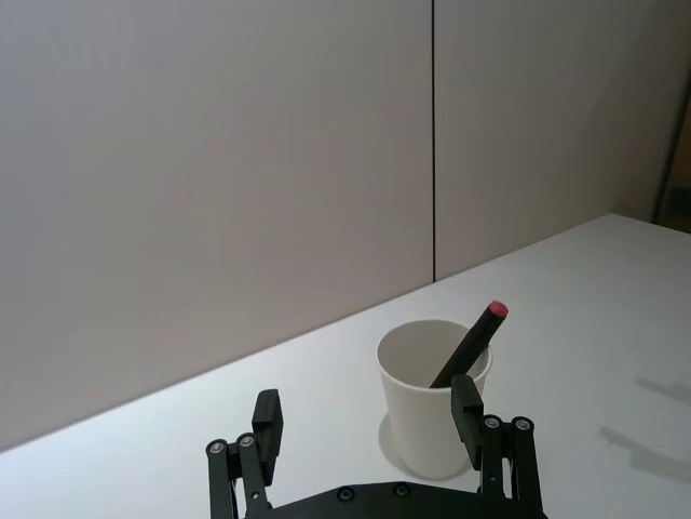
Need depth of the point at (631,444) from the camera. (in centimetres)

38.8 cm

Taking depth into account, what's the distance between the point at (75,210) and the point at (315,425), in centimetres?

30.6 cm

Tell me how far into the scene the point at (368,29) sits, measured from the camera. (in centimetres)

46.7 cm

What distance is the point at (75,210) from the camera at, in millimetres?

385 mm

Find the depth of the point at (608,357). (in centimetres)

49.2 cm

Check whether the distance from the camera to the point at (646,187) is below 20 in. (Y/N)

N

